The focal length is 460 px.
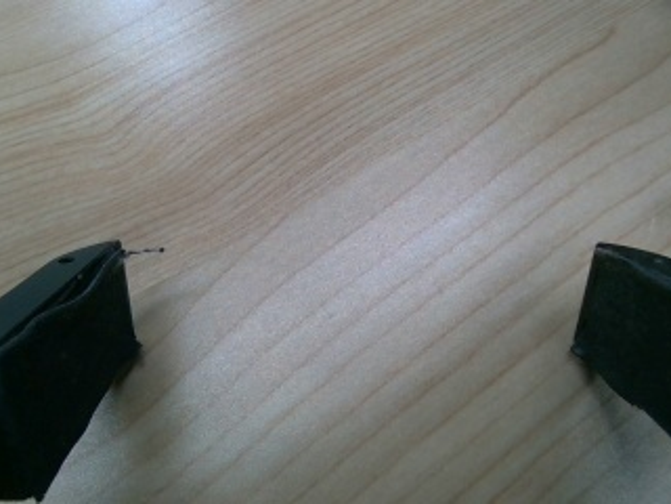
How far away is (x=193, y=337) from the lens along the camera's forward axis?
95 millimetres

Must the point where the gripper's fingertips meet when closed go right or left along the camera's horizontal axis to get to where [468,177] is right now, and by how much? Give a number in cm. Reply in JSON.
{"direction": "right", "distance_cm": 3.0}

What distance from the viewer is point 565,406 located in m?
0.093

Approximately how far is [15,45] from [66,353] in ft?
0.372

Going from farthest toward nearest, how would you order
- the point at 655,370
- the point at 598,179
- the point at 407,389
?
the point at 598,179, the point at 407,389, the point at 655,370

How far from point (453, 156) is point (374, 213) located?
0.027m

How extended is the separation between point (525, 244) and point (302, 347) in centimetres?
5.6

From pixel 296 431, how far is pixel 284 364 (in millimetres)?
13

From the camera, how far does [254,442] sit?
8.7cm

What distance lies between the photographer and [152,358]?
0.092 meters

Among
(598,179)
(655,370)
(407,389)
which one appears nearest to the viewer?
(655,370)

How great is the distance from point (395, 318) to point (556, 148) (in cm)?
6.3

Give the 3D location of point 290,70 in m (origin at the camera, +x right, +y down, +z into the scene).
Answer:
(-0.013, -0.051, 0.127)

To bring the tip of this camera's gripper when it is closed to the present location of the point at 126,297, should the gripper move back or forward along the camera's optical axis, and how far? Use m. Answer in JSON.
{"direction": "back", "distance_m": 0.032}

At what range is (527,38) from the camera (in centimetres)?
13.6

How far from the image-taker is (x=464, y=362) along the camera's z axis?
96 millimetres

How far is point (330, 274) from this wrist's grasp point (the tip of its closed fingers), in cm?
1.1

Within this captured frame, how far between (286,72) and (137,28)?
49mm

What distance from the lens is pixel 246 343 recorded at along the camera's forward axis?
3.74 inches

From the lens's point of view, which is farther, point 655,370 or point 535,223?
point 535,223

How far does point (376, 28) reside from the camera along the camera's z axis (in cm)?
13.5

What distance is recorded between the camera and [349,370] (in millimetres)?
94

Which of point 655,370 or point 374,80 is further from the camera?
point 374,80

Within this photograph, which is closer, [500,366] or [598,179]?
[500,366]

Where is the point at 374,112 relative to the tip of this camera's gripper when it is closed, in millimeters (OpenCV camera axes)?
(8, -39, 10)

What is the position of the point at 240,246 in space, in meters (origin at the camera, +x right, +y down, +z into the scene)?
(-0.022, -0.001, 0.104)

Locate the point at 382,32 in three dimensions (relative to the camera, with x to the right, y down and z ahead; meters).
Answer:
(0.014, -0.065, 0.135)
